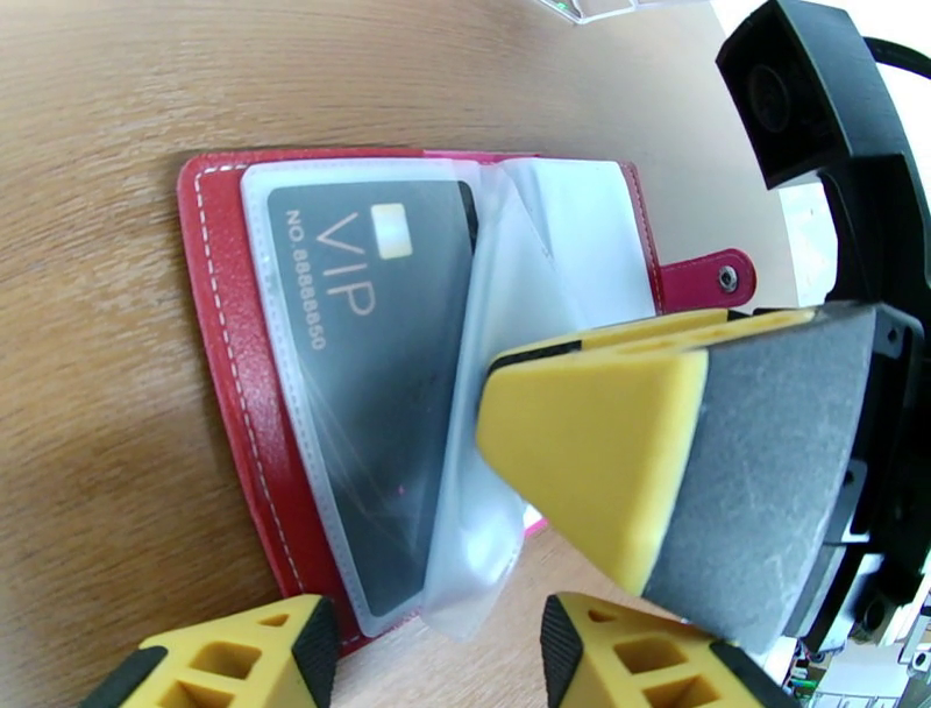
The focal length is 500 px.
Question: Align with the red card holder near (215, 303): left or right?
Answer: left

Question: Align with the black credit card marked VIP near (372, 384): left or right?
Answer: left

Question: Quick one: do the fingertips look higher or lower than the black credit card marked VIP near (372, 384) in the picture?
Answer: lower

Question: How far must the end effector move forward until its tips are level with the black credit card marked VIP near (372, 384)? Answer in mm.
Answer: approx. 25 millimetres

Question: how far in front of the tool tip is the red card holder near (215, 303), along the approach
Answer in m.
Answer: approx. 0.015 metres

